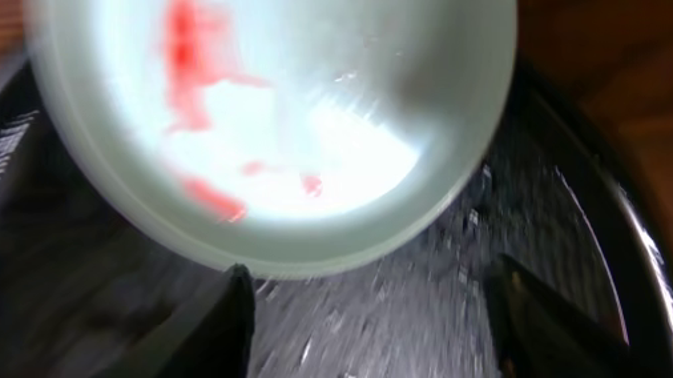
How far should you strafe to line up with the round black tray at <577, 205>? Use a full sentence. -> The horizontal offset in the image from the tool tip to the round black tray at <577, 205> is 8.4 centimetres to the right.
from the fingertips, is the mint-white plate at <270, 72> under 8 centimetres away
True or false? -> false
Along the approach axis only, how far from the fingertips to the round black tray at <577, 205>? Use a full sentence. -> The along-axis distance from the fingertips to the round black tray at <577, 205> works out to 6.8 centimetres.
